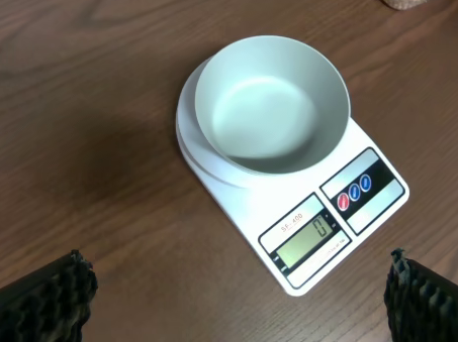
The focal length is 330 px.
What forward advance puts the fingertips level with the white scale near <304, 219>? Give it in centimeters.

around 16.6 cm

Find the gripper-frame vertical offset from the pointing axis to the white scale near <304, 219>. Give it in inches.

4.0 in down

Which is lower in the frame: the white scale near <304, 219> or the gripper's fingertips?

the gripper's fingertips

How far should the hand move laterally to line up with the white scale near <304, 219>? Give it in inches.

2.1 in to the right

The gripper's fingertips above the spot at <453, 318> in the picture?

yes

